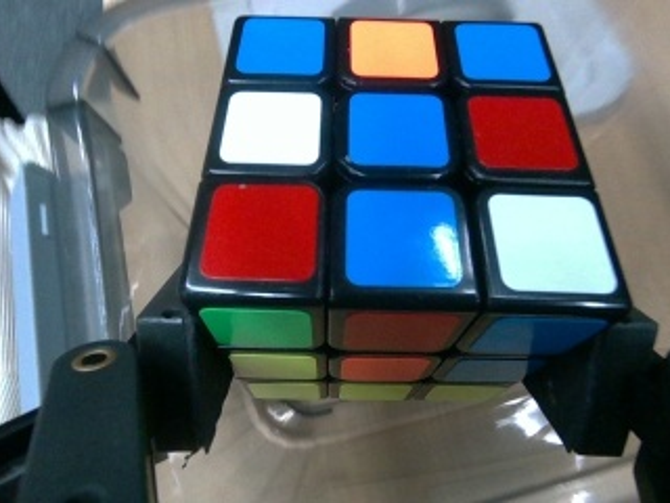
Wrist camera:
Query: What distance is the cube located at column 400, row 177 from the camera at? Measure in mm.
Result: 74 mm.
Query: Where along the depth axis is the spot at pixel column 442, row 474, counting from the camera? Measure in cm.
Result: 21.4 cm.
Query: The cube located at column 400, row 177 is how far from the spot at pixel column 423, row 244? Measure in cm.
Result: 1.3 cm.
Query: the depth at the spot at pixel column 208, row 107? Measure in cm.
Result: 27.1 cm.
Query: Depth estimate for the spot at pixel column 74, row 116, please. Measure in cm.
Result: 13.0 cm.
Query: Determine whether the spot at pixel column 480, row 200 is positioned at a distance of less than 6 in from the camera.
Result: Yes.
